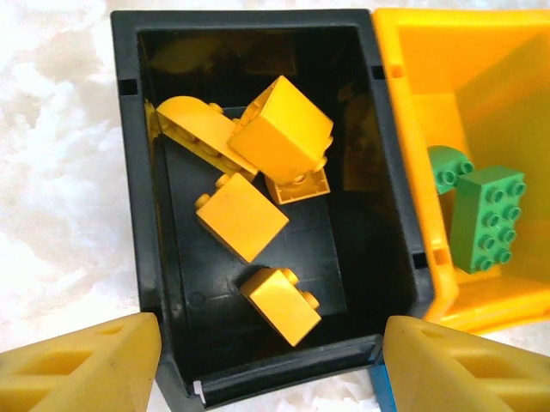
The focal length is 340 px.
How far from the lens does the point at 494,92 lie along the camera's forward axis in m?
0.23

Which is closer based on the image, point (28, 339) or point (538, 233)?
point (28, 339)

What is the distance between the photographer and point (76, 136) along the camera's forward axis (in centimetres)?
20.2

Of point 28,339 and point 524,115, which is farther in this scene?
point 524,115

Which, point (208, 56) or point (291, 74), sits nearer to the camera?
point (208, 56)

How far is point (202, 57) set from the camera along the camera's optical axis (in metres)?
0.16

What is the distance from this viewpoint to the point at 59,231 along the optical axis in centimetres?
19.2

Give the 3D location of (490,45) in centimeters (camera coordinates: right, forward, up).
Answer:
(12.9, 19.6, 9.5)

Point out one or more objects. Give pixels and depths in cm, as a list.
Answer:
- orange-yellow bin [404, 129]: 15.5 cm

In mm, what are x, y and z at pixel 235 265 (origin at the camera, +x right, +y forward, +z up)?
(-21, 206, -35)

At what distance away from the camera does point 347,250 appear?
0.667ft

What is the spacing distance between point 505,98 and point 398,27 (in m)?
0.11

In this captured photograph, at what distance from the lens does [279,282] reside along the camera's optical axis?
0.16 meters

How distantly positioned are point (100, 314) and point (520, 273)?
268 millimetres

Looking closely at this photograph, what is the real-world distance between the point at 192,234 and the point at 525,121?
21.8 cm

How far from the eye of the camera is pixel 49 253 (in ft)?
0.62

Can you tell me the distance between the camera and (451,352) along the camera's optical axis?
0.229 feet

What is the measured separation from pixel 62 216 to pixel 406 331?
191 millimetres
